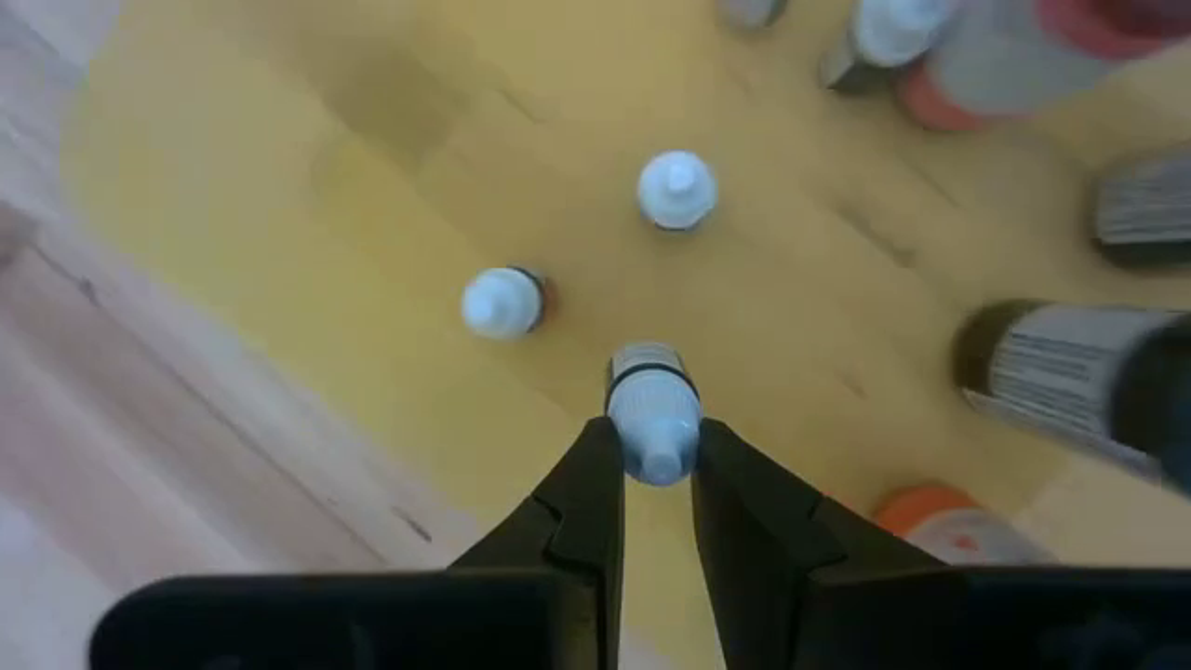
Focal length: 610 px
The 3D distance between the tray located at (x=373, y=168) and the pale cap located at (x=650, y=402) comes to 127 mm.
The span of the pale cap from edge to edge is 13 mm.
